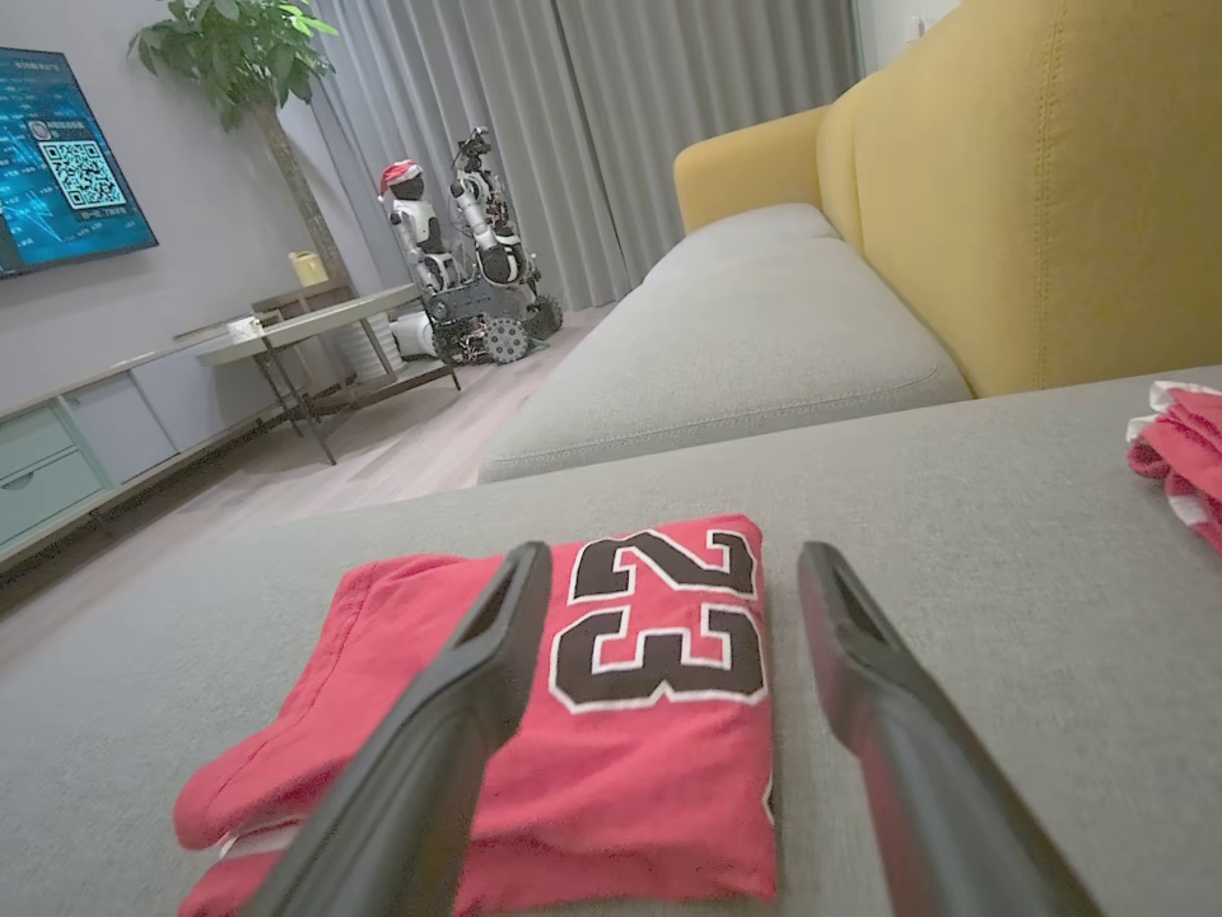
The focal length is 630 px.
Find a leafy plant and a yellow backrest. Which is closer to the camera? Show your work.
Leafy plant: at (233, 42), depth ≈ 259.4 cm
Yellow backrest: at (1127, 170), depth ≈ 45.6 cm
Compare the depths: 45.6 < 259.4
Closer: yellow backrest
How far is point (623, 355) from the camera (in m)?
0.849
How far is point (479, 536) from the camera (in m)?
0.426
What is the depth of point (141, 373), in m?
2.044
